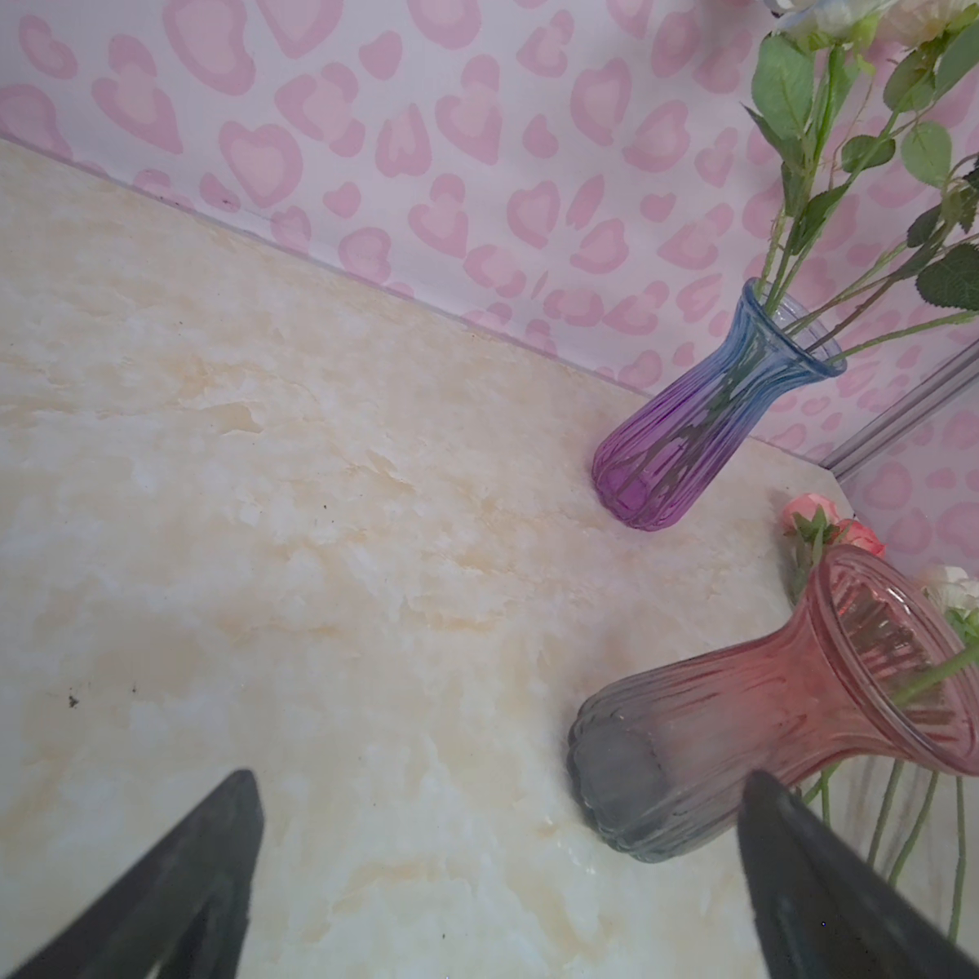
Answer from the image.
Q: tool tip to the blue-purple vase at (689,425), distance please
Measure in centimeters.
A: around 44.2 centimeters
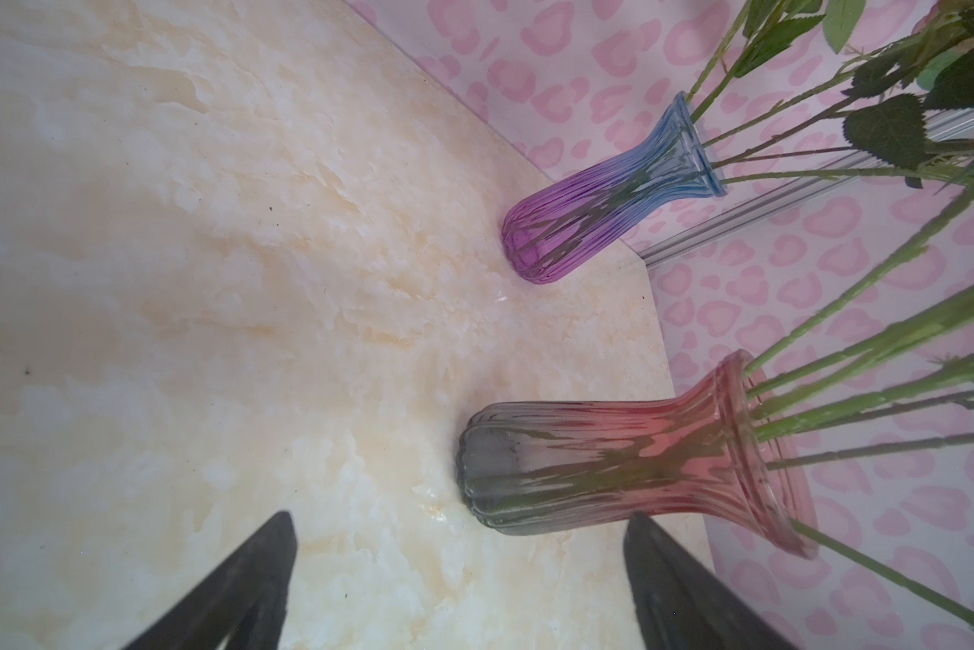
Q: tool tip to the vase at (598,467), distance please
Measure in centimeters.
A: around 17.6 centimeters
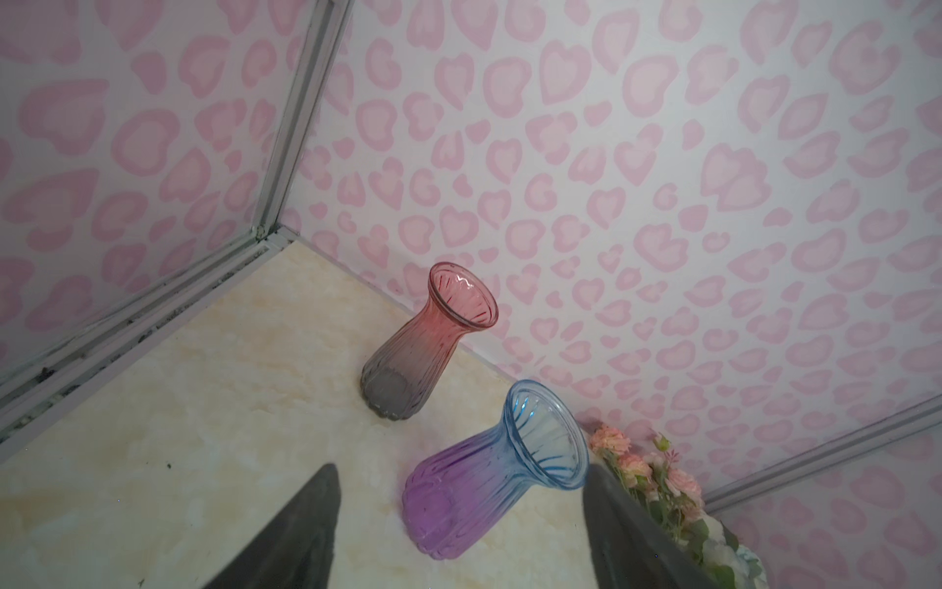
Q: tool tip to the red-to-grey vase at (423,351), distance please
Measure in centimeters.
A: around 32.5 centimeters
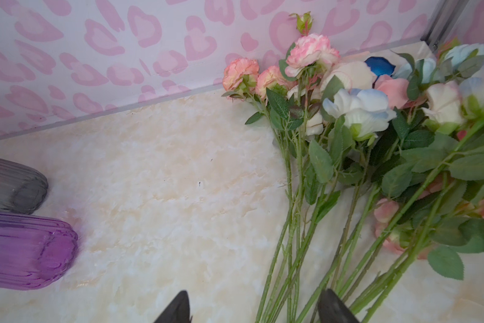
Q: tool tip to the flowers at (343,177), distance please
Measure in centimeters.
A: around 24.4 centimeters
